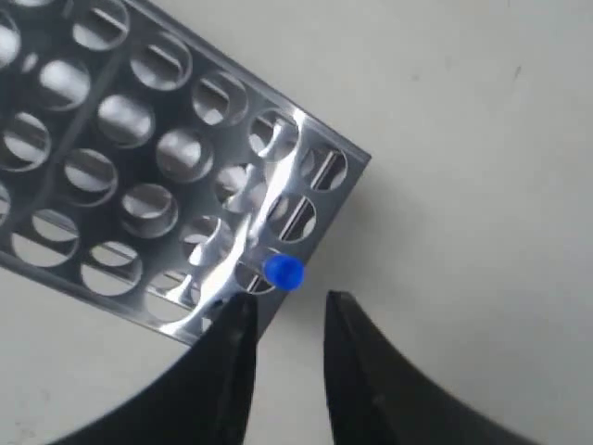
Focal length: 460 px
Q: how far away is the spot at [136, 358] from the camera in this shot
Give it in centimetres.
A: Approximately 27.0 centimetres
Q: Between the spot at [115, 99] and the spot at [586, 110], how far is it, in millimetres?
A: Approximately 340 millimetres
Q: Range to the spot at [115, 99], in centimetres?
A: Approximately 17.3 centimetres
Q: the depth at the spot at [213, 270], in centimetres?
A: Approximately 19.0 centimetres
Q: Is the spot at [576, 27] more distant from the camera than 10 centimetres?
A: Yes
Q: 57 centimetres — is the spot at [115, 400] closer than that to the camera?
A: Yes
